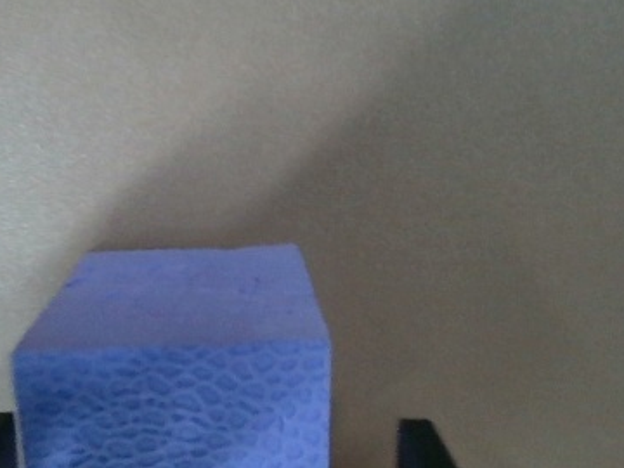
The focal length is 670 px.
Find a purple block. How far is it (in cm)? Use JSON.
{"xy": [172, 368], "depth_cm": 12.3}
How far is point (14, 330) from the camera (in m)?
0.186
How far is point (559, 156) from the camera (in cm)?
18.1
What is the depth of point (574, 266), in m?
0.188
